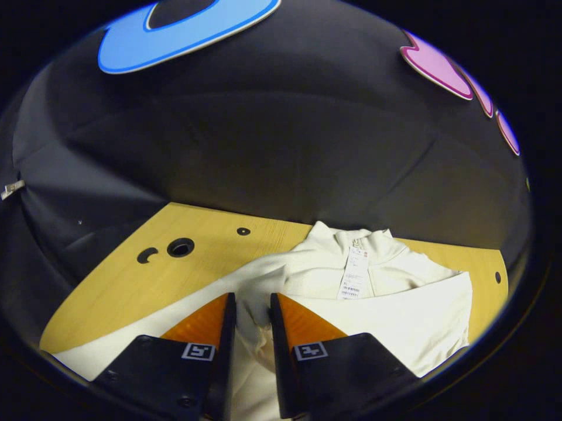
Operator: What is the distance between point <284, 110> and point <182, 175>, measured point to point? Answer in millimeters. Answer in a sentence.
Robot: The Euclidean distance from point <284, 110> to point <182, 175> measures 220 mm.
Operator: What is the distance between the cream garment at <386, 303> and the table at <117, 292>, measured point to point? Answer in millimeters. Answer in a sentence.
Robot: The Euclidean distance from the cream garment at <386, 303> to the table at <117, 292> measures 448 mm.
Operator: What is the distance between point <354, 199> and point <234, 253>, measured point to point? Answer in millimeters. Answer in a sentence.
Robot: The Euclidean distance from point <354, 199> to point <234, 253> measures 224 mm.
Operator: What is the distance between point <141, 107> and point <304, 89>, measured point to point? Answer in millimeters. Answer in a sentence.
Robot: The Euclidean distance from point <141, 107> to point <304, 89> measures 224 mm.
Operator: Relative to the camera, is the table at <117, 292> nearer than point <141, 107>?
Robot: no
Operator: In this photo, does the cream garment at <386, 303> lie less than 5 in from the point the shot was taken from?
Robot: no
